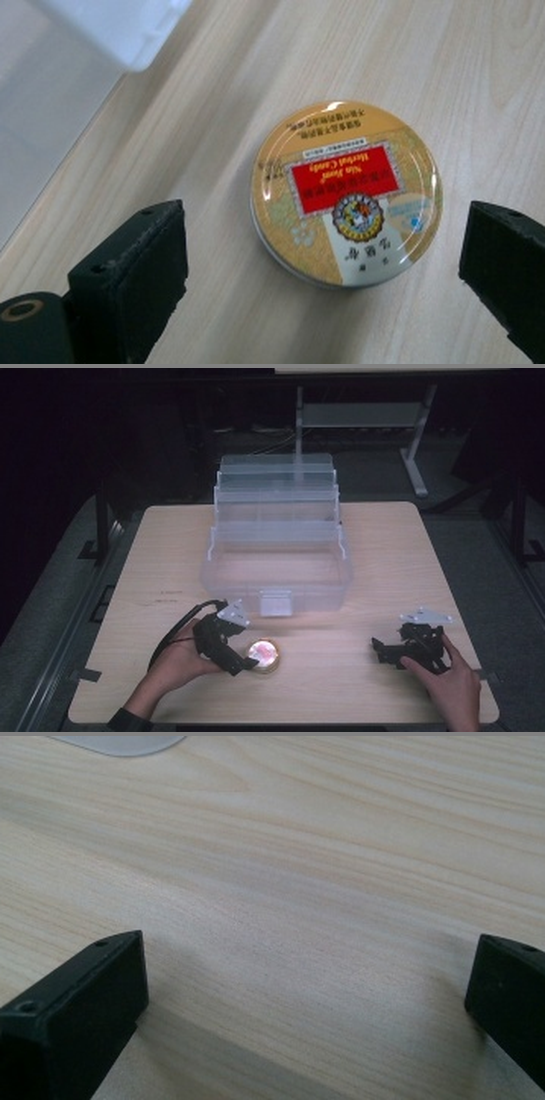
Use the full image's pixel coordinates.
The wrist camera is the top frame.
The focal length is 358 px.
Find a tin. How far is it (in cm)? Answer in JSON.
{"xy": [346, 191], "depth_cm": 12.7}
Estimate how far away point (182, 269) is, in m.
0.090
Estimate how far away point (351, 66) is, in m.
0.171
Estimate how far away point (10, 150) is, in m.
0.146
